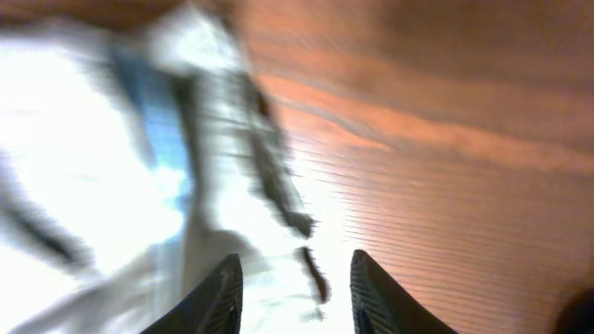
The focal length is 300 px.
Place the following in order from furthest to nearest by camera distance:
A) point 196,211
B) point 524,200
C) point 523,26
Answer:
point 196,211, point 524,200, point 523,26

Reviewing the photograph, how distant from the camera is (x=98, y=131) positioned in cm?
20.1

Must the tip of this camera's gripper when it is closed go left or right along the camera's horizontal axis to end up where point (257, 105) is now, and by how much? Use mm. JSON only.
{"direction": "left", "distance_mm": 22}

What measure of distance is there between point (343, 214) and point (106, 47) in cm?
18.2

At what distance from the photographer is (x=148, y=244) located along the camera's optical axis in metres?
0.22

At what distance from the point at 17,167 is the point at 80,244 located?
0.236 feet

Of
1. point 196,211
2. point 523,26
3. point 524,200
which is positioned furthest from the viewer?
point 196,211

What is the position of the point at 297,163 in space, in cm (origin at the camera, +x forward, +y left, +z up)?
(18.8, -0.2, 0.1)

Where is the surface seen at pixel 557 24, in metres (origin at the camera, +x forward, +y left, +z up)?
(0.147, -0.129, 0.069)

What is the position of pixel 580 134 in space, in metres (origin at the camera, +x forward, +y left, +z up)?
(0.159, -0.153, 0.016)

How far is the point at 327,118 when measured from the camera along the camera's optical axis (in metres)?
0.18

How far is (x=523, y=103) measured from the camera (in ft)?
0.52

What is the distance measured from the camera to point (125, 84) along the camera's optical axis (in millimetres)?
189

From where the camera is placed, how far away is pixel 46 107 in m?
0.20

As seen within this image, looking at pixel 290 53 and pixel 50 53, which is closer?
pixel 290 53

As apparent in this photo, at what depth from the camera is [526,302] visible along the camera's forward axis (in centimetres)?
19.3

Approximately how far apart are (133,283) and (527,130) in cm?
28.2

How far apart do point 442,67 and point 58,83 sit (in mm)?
236

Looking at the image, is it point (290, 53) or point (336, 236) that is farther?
point (336, 236)

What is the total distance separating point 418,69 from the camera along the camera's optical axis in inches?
6.38

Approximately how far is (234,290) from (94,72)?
0.18 metres

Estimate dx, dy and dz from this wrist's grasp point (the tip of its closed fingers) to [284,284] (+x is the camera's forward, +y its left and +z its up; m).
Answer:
(0.122, 0.007, -0.051)

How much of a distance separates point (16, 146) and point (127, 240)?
0.10 m

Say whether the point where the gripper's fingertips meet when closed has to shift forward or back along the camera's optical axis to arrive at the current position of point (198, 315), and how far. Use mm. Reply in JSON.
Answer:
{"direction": "back", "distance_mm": 35}

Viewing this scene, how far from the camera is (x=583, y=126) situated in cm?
15.8

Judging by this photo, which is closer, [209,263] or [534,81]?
[534,81]

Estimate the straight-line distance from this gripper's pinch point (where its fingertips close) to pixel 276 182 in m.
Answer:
0.10
